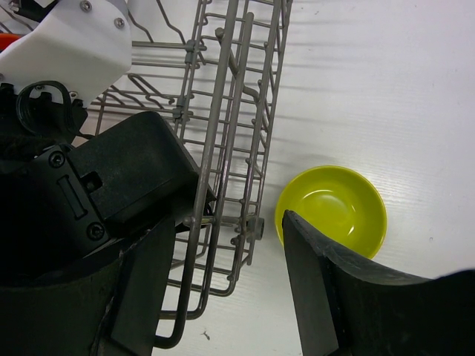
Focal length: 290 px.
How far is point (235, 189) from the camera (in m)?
0.366
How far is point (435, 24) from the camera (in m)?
0.346
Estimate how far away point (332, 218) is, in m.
0.345
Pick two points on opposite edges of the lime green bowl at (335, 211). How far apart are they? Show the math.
Physical size ≈ 11.6 cm
Edges: (278, 201), (386, 217)
Size in the image = sqrt((386 - 278)^2 + (217 - 201)^2) = 109 px
